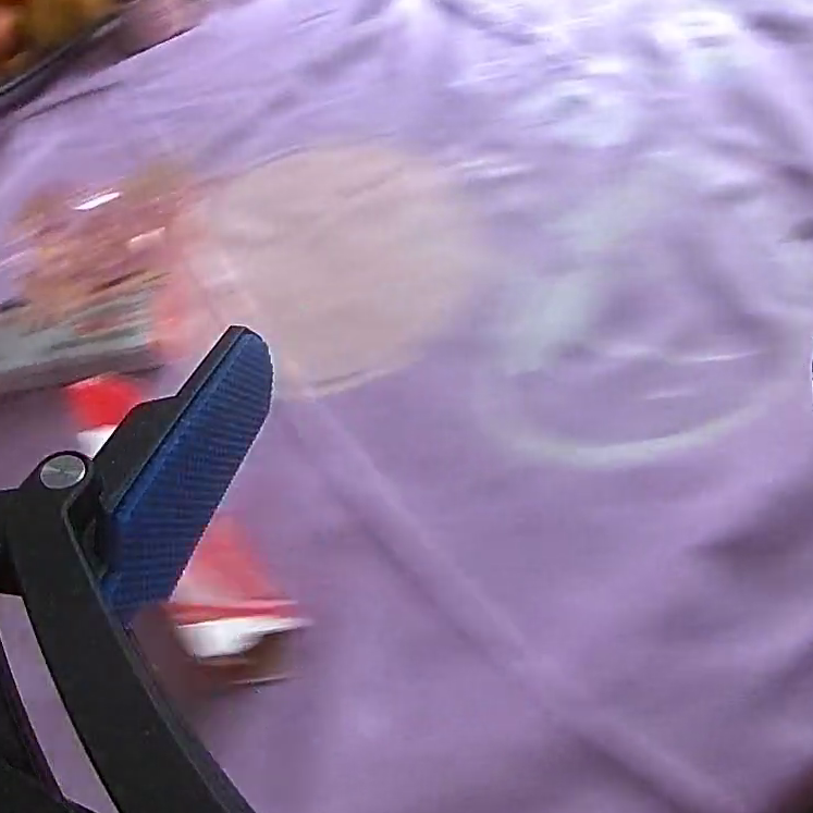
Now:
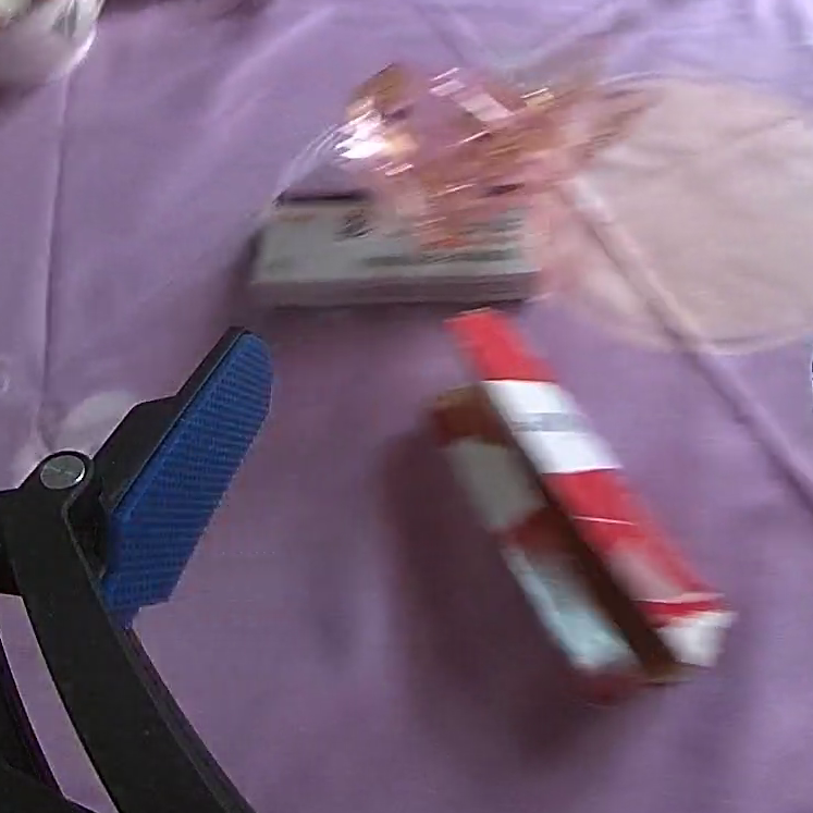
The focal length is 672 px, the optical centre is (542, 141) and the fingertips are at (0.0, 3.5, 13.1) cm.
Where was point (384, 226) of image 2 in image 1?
[56, 320]
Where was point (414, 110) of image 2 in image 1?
[67, 224]
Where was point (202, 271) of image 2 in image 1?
out of view
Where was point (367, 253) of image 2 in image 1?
[46, 342]
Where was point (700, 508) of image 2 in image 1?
[273, 527]
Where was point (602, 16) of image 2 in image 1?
[258, 102]
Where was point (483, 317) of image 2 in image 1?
[93, 382]
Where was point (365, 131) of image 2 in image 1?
[27, 248]
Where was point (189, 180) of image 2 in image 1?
out of view
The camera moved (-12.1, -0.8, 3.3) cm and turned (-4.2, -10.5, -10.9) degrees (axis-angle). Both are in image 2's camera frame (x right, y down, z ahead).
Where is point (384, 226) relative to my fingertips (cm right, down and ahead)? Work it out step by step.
In image 1: (56, 320)
Lens distortion: too large to triangulate
Estimated depth ≈ 24.0 cm
Right of the camera ≈ -5.8 cm
Down from the camera ≈ 3.1 cm
From the fingertips = (right, down, depth) − fingertips = (-5.8, 3.1, 24.0) − (0.0, 3.5, 13.1) = (-5.8, -0.4, 10.9) cm
If I closed now, would that point be between the fingertips? no
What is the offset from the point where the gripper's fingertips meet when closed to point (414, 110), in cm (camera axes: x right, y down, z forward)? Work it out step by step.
In image 1: (67, 224)
Lens distortion: too large to triangulate
Estimated depth ≈ 23.5 cm
Right of the camera = (x − centre x) × depth / focal length = (414 − 542) × 23.5 / 672 = -4.5 cm
Down from the camera = (y − centre y) × depth / focal length = (110 − 141) × 23.5 / 672 = -1.1 cm
From the fingertips = (right, down, depth) − fingertips = (-4.5, -1.1, 23.5) − (0.0, 3.5, 13.1) = (-4.5, -4.6, 10.4) cm
If I closed now, would that point be between the fingertips? no
